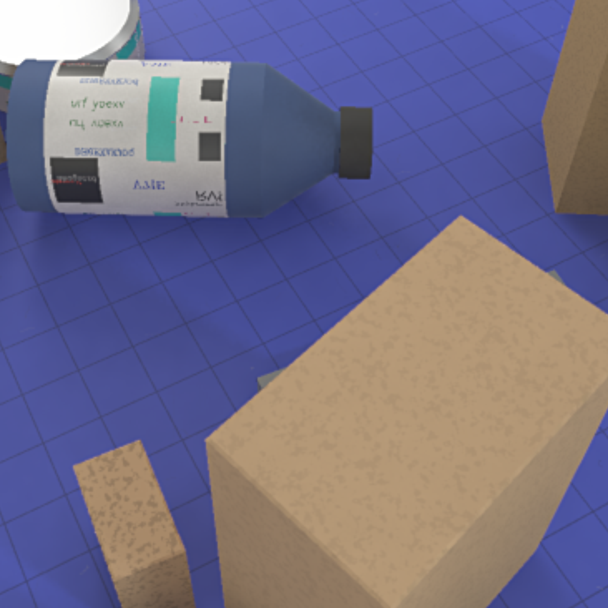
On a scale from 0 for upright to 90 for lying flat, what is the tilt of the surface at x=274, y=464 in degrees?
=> 90°
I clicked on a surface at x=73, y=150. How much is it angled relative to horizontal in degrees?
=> 53°
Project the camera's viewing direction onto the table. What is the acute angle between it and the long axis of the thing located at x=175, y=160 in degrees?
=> 89°
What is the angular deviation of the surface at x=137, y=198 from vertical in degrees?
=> 4°
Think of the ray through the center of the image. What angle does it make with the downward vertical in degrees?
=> 35°
